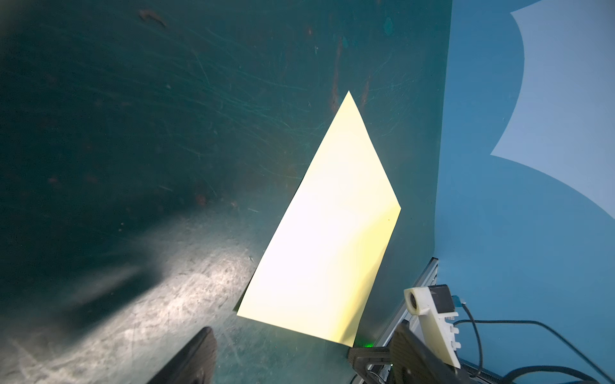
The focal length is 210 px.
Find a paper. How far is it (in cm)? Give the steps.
Pixel: (312, 280)
Opposite edges: (294, 330), (365, 129)
Size in pixels = sqrt((365 - 294)^2 + (330 - 129)^2) = 213 px
True size ≈ 19.2 cm
Distance = focal length * true size / size in pixels = 210 * 19.2 / 213 = 18.9 cm
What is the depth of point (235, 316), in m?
0.144
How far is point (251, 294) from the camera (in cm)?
15.2
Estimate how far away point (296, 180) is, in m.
0.164
